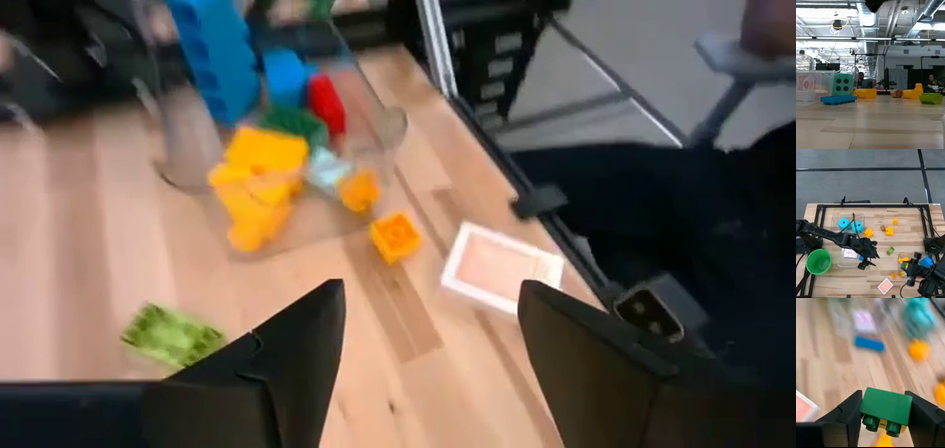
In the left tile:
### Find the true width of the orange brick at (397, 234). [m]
0.039

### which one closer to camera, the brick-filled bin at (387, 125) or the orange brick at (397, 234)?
orange brick

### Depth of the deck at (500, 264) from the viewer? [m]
0.336

